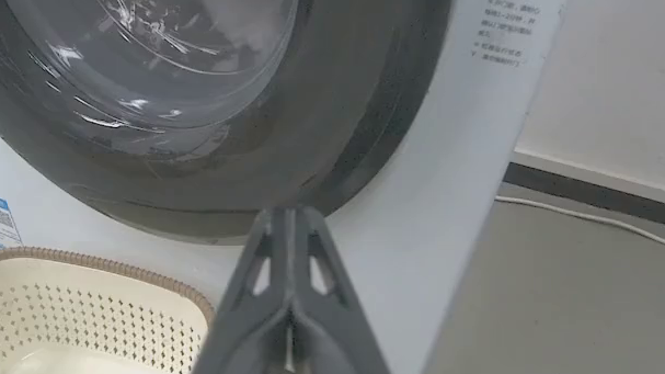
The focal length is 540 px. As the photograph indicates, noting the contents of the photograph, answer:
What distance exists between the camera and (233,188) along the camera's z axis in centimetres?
45.0

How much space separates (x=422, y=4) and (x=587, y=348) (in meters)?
0.631

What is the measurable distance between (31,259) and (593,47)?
33.55 inches

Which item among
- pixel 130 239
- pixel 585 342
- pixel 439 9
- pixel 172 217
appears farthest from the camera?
pixel 585 342

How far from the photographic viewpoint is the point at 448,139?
1.359ft

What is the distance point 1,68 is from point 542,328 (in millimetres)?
751

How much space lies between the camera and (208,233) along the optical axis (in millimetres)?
489

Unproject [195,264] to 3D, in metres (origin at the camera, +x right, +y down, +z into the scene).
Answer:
(-0.152, 0.086, 0.592)

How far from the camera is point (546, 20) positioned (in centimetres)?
35.3

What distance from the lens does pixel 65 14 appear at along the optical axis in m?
0.519

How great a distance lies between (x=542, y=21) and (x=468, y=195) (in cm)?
13.6

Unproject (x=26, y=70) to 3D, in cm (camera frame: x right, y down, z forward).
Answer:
(-29.3, -11.3, 50.5)

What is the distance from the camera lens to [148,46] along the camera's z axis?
504 mm

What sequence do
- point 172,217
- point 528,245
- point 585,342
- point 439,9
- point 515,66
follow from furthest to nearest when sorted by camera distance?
point 528,245 → point 585,342 → point 172,217 → point 515,66 → point 439,9

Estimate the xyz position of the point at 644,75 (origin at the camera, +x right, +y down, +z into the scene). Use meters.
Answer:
(0.473, -0.168, 0.872)

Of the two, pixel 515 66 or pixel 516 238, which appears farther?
pixel 516 238

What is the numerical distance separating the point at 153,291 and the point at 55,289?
13.3 cm

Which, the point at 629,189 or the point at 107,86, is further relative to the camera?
the point at 629,189

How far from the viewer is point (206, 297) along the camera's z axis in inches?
23.97

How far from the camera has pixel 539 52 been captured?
0.363 m

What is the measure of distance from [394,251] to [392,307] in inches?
2.76

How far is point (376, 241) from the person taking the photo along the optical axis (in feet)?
1.598
